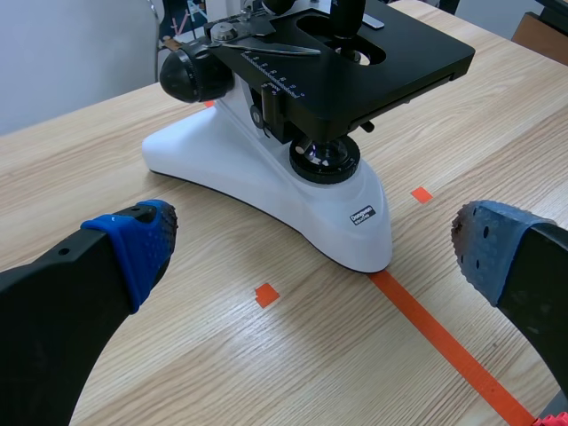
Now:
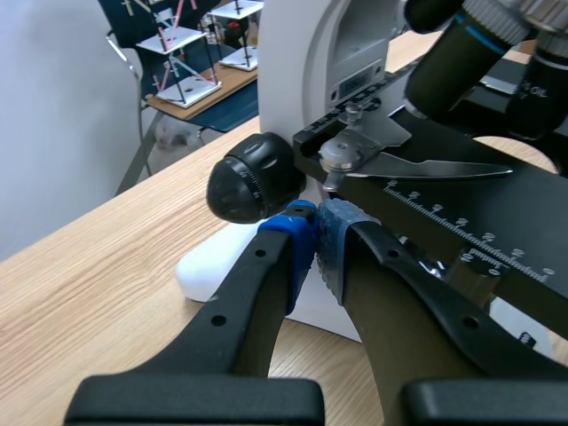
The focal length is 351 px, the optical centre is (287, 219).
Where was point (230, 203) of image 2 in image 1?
[172, 80]
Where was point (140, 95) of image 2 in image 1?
[158, 36]
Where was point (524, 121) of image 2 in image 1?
[335, 25]
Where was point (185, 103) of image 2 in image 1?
hidden
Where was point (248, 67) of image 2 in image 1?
hidden
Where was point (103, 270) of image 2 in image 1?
[91, 146]
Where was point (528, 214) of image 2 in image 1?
[311, 72]
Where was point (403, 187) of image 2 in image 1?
[252, 54]
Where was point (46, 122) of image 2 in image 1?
[69, 48]
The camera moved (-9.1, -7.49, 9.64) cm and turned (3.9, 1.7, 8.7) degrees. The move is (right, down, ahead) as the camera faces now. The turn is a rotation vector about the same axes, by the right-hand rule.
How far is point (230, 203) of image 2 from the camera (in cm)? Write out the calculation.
Same point in image 1: (172, 80)
Lens distortion: small
Corrected for the turn = (172, 80) rotated by (-3.9, -1.7, -8.7) degrees = (145, 125)
Shift in x = 145 - 230 = -85 px
Pixels from centre = 145 - 287 = -142 px
Depth = (focal length * move right - pixels from centre * move ahead) / shift = (351 * (-9.1) - (-142) * 9.64) / (-85) = (-3194.1 - (-1368.88)) / (-85) = -1825.22 / (-85) = 21.5 cm
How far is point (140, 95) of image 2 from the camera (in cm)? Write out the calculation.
Same point in image 1: (158, 36)
Lens distortion: small
Corrected for the turn = (158, 36) rotated by (-3.9, -1.7, -8.7) degrees = (126, 85)
Shift in x = 126 - 140 = -14 px
Pixels from centre = 126 - 287 = -161 px
Depth = (focal length * move right - pixels from centre * move ahead) / shift = (351 * (-9.1) - (-161) * 9.64) / (-14) = (-3194.1 - (-1552.04)) / (-14) = -1642.06 / (-14) = 117.3 cm
